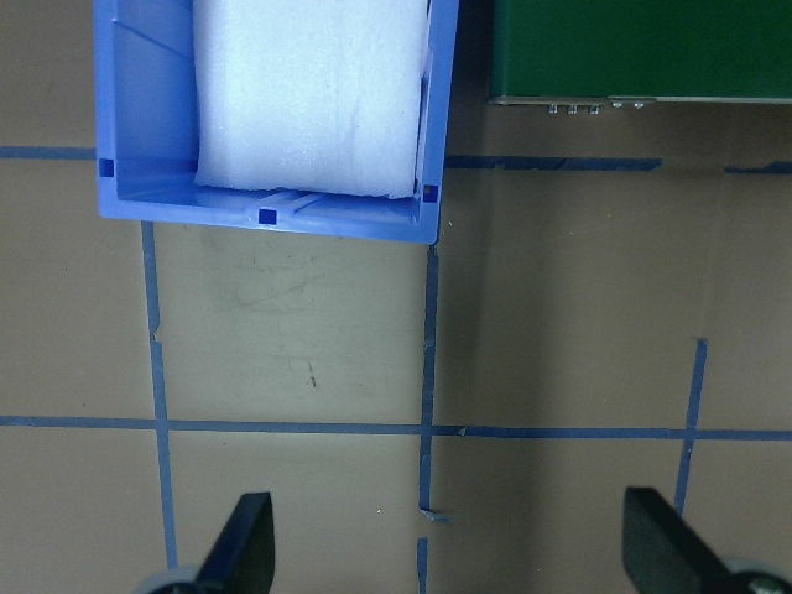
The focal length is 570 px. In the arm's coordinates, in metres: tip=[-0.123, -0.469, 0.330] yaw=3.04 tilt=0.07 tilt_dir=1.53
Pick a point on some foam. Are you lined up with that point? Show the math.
Foam: pixel (309, 83)
Where the gripper would land: (414, 293)
Error right in the image ≈ -0.075 m
Error up in the image ≈ 0.165 m
Image right, in the arm's axes = (cos(yaw), sin(yaw)) = (cos(3.04), sin(3.04)) = (-0.995, 0.101)
Image up, in the arm's axes = (-sin(yaw), cos(yaw)) = (-0.101, -0.995)
Move = error right × image right + error up × image up = -0.075 × (-0.995, 0.101) + 0.165 × (-0.101, -0.995) = (0.058, -0.172) m
New position = tip + move = (-0.123, -0.469) + (0.058, -0.172) = (-0.065, -0.641) m
Distance to move = √(0.058² + (-0.172)²) = 0.182 m
Lined up (within 0.02 m)? 0.182 ≥ 0.02, so no
